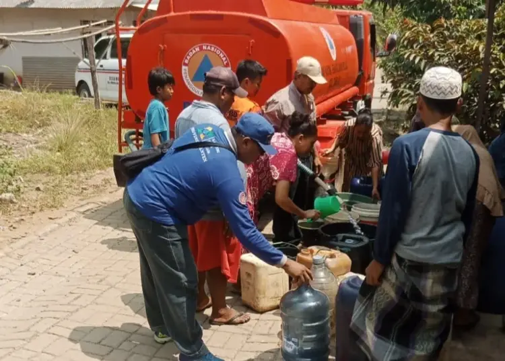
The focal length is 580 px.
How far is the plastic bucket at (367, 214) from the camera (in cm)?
494.9
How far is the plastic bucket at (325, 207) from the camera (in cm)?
499.6
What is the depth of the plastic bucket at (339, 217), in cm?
499.2
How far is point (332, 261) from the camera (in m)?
4.070
